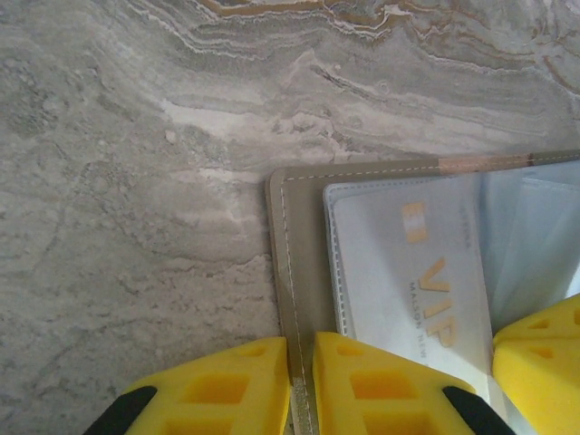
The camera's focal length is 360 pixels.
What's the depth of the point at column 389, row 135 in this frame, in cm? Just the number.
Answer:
11.2
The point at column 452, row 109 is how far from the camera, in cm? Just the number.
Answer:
12.3
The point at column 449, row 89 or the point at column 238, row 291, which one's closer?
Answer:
point at column 238, row 291
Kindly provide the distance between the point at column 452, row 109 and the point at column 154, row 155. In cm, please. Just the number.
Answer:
10.0
